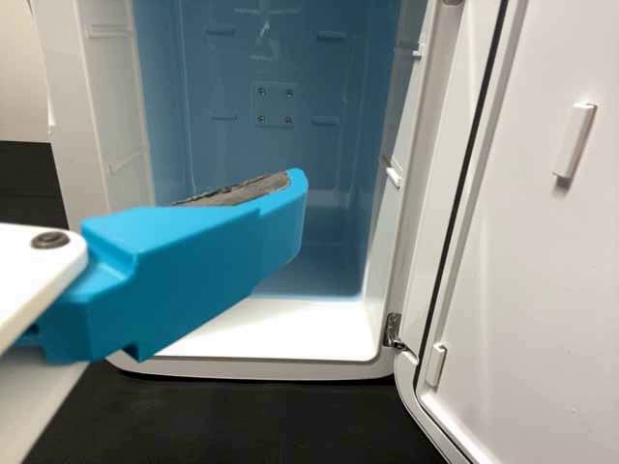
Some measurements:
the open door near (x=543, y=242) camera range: 9 inches
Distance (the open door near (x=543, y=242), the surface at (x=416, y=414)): 7 inches
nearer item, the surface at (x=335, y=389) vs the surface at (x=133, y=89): the surface at (x=133, y=89)
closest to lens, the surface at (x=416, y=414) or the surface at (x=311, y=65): the surface at (x=416, y=414)
